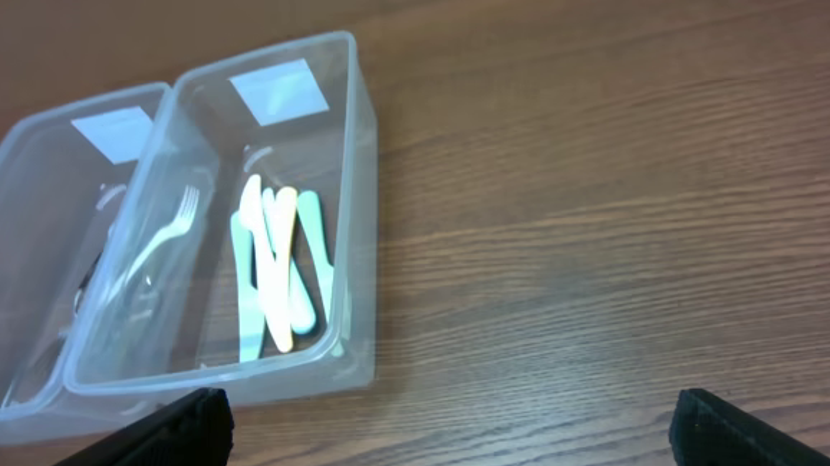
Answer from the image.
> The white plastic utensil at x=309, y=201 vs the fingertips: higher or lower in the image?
Higher.
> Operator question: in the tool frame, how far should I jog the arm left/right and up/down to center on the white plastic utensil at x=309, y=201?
Left: 132 mm and down: 77 mm.
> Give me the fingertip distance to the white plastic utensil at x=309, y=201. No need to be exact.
383 mm.
